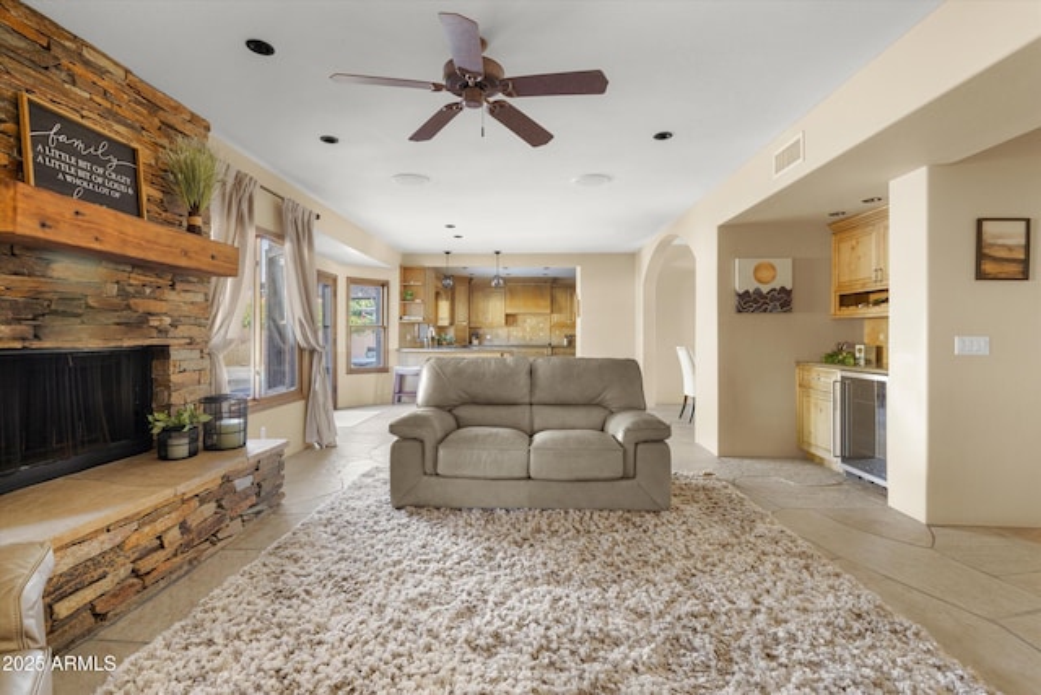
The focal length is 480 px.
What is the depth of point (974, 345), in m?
3.074
